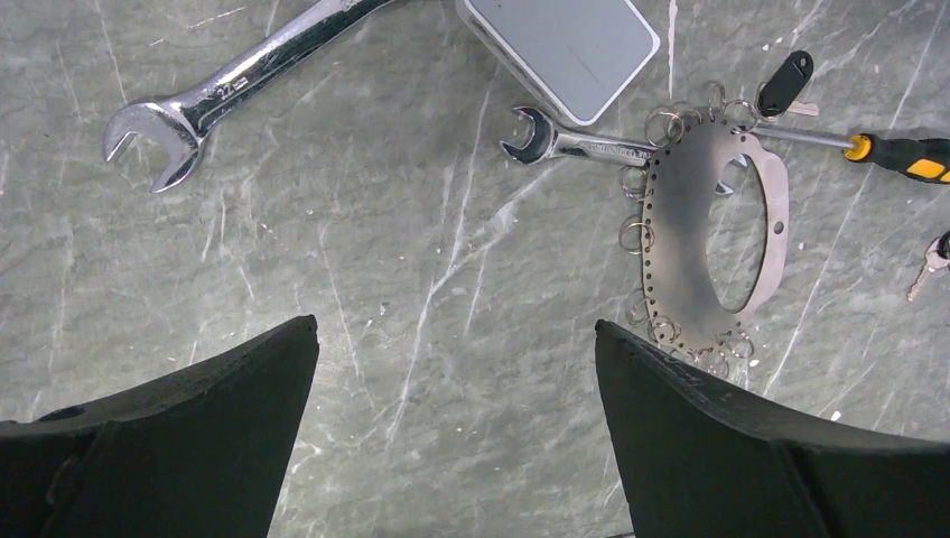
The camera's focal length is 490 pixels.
1. Pulling the black key fob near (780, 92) to centre it in the picture: is the leading edge its right or left side?
Left
2. Scanning the gripper left-to-right across the camera view, does it line up with the black key fob before or after crossing where it is now?
After
